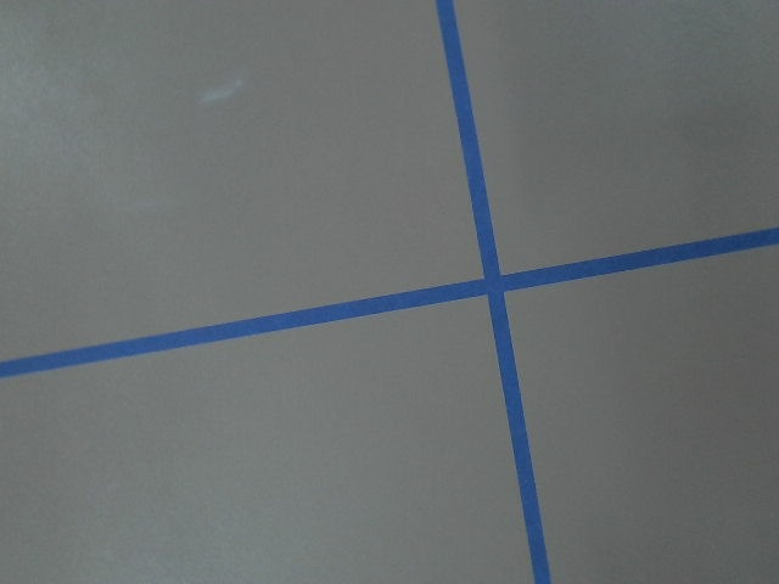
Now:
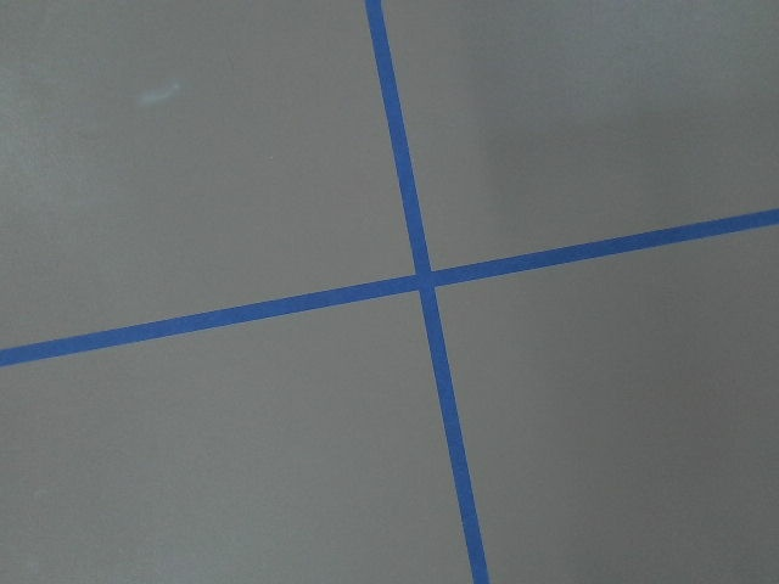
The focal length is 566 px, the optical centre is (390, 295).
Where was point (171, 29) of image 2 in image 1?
[233, 22]
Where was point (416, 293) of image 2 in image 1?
[485, 298]
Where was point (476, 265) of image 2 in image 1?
[547, 269]
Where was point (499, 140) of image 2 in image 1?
[576, 136]
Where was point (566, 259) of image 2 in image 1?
[643, 263]
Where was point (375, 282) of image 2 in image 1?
[442, 286]
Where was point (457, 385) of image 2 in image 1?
[524, 392]
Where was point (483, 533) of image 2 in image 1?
[548, 540]
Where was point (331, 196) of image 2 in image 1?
[398, 197]
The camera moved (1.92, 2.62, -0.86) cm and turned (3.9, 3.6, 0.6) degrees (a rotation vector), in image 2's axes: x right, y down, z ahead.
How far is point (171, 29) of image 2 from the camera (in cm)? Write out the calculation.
In image 1: (233, 22)
Lens distortion: small
Without the rotation = (233, 22) rotated by (-3.9, -3.6, -0.6) degrees = (197, 65)
Parallax in y = 65 - 29 = 36 px
Pixels from centre = 65 - 295 = -230 px
Depth = (focal length * move down - pixels from centre * move ahead) / parallax = (566 * 2.62 - (-230) * (-0.86)) / 36 = (1482.92 - 197.8) / 36 = 1285.12 / 36 = 35.7 cm
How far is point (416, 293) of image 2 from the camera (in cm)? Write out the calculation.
In image 1: (485, 298)
Lens distortion: small
Without the rotation = (485, 298) rotated by (-3.9, -3.6, -0.6) degrees = (449, 336)
Parallax in y = 336 - 293 = 43 px
Pixels from centre = 336 - 295 = 41 px
Depth = (focal length * move down - pixels from centre * move ahead) / parallax = (566 * 2.62 - 41 * (-0.86)) / 43 = (1482.92 - (-35.26)) / 43 = 1518.18 / 43 = 35.3 cm
